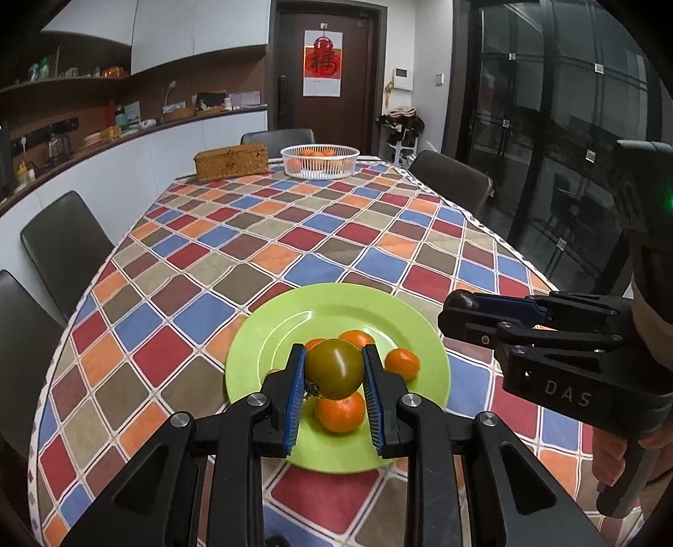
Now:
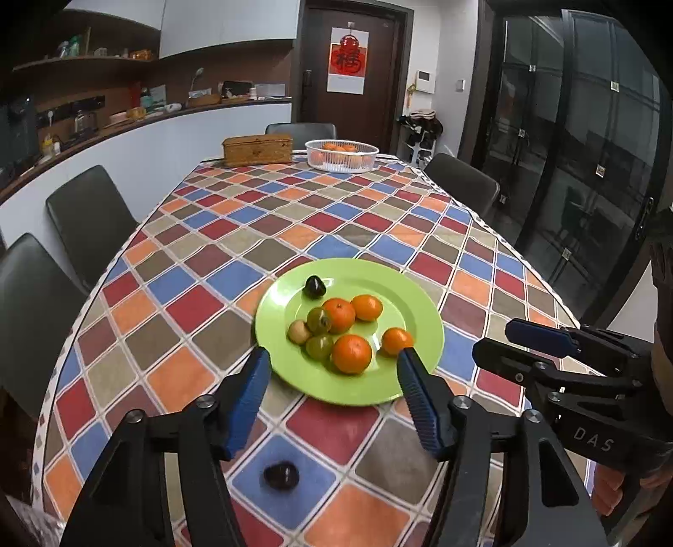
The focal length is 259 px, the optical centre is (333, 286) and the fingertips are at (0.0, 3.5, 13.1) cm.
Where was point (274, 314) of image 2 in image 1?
[248, 361]
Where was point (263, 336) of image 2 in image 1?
[235, 389]
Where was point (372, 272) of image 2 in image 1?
[359, 299]
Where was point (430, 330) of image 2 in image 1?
[433, 365]
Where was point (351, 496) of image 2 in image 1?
out of view
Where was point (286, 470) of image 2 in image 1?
[275, 545]
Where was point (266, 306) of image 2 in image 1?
[239, 350]
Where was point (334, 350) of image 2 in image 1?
[319, 405]
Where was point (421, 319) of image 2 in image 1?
[421, 352]
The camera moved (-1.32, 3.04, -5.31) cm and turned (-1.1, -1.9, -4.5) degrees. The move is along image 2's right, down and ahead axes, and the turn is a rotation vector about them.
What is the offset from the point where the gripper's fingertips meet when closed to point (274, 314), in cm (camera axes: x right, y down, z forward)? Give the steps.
Match in image 1: (248, 361)
Lens distortion: too large to triangulate
Depth ≈ 29.0 cm
Right of the camera ≈ -6.7 cm
Down from the camera ≈ 3.3 cm
From the fingertips = (right, down, depth) - fingertips = (-6.7, 3.3, 29.0) - (0.0, 3.5, 13.1) = (-6.7, -0.2, 15.9) cm
Would the fingertips close on that exact spot? no
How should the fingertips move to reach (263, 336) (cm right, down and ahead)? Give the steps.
Match in image 1: (235, 389)
Lens distortion: too large to triangulate
Depth ≈ 26.1 cm
Right of the camera ≈ -7.3 cm
Down from the camera ≈ 5.3 cm
From the fingertips = (right, down, depth) - fingertips = (-7.3, 5.3, 26.1) - (0.0, 3.5, 13.1) = (-7.3, 1.8, 13.0) cm
Would the fingertips close on that exact spot? no
